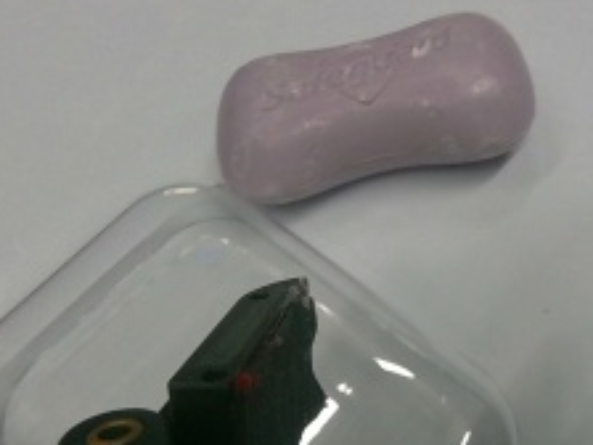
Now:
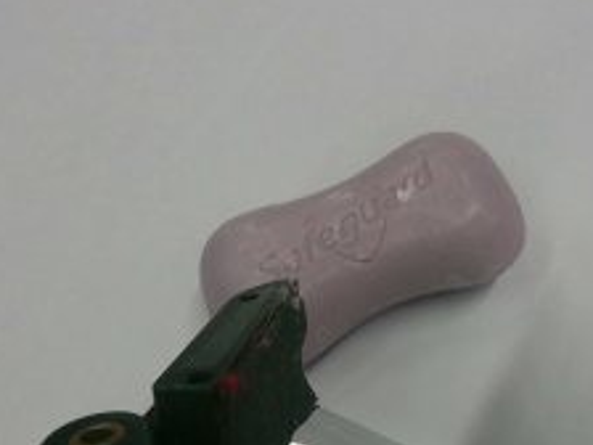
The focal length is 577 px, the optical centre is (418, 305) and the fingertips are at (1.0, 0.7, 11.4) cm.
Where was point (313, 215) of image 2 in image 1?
[328, 59]
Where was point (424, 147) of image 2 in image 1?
[451, 17]
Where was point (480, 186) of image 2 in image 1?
[495, 55]
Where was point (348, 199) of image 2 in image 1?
[364, 50]
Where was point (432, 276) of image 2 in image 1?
[428, 134]
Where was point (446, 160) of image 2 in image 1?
[466, 29]
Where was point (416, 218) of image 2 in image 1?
[424, 72]
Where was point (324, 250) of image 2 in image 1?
[330, 87]
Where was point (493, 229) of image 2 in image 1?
[500, 97]
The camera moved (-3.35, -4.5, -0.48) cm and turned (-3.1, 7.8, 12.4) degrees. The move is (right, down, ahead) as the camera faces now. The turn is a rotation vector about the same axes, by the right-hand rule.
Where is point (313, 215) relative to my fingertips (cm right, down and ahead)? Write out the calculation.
Same point in image 1: (328, 59)
Lens distortion: small
Corrected for the turn = (328, 59) rotated by (3.1, -7.8, -12.4) degrees = (184, 47)
Parallax in y = 47 - 215 = -168 px
Pixels from centre = 47 - 305 = -258 px
Depth = (focal length × move down - pixels from centre × move ahead) / parallax = (577 × (-4.5) - (-258) × (-0.48)) / (-168) = (-2596.5 - 123.84) / (-168) = -2720.34 / (-168) = 16.2 cm
Right of the camera = (x - centre x) × depth / focal length = (313 - 418) × 16.2 / 577 = -2.9 cm
Down from the camera = (y - centre y) × depth / focal length = (215 - 305) × 16.2 / 577 = -2.5 cm
From the fingertips = (right, down, depth) - fingertips = (-2.9, -2.5, 16.2) - (1.0, 0.7, 11.4) = (-3.9, -3.2, 4.8) cm
Between the fingers? no
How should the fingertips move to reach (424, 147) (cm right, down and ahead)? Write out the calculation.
Same point in image 1: (451, 17)
Lens distortion: small
Corrected for the turn = (451, 17) rotated by (3.1, -7.8, -12.4) degrees = (304, -18)
Parallax in y = -18 - 147 = -165 px
Pixels from centre = -18 - 305 = -323 px
Depth = (focal length × move down - pixels from centre × move ahead) / parallax = (577 × (-4.5) - (-323) × (-0.48)) / (-165) = (-2596.5 - 155.04) / (-165) = -2751.54 / (-165) = 16.7 cm
Right of the camera = (x - centre x) × depth / focal length = (424 - 418) × 16.7 / 577 = 0.2 cm
Down from the camera = (y - centre y) × depth / focal length = (147 - 305) × 16.7 / 577 = -4.6 cm
From the fingertips = (right, down, depth) - fingertips = (0.2, -4.6, 16.7) - (1.0, 0.7, 11.4) = (-0.8, -5.3, 5.3) cm
Between the fingers? no
